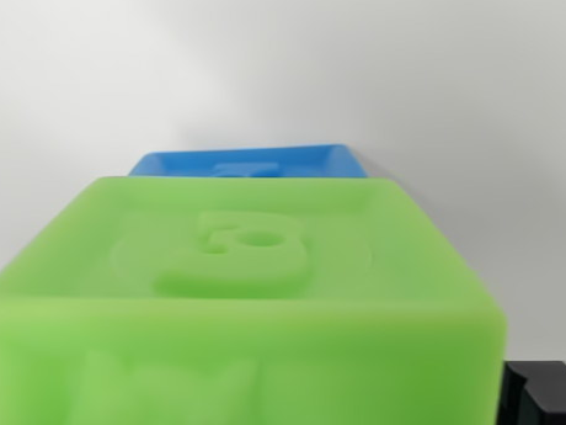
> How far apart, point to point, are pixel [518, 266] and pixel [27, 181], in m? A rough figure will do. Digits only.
0.13
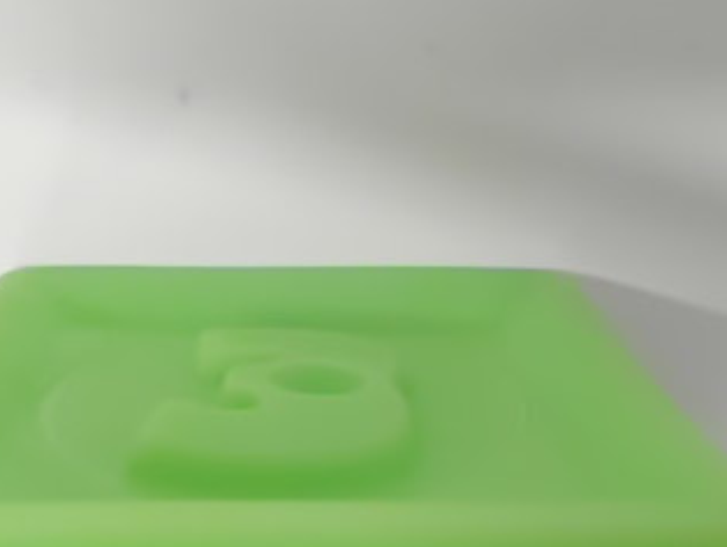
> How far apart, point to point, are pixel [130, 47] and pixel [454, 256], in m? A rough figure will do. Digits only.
0.04
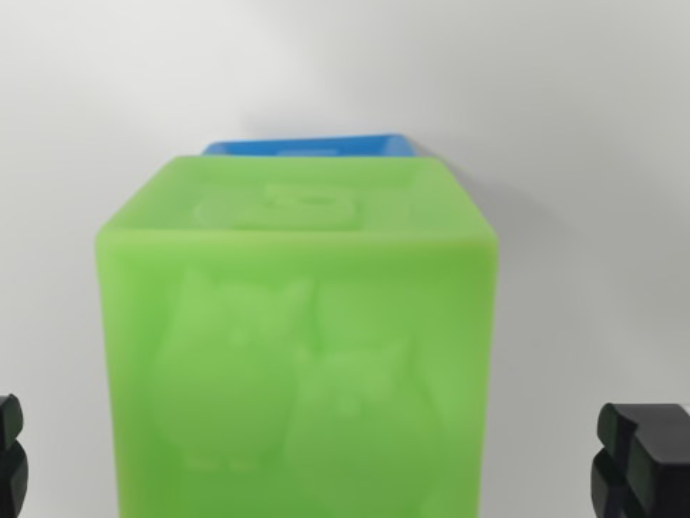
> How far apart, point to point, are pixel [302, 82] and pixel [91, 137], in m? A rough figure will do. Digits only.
0.06
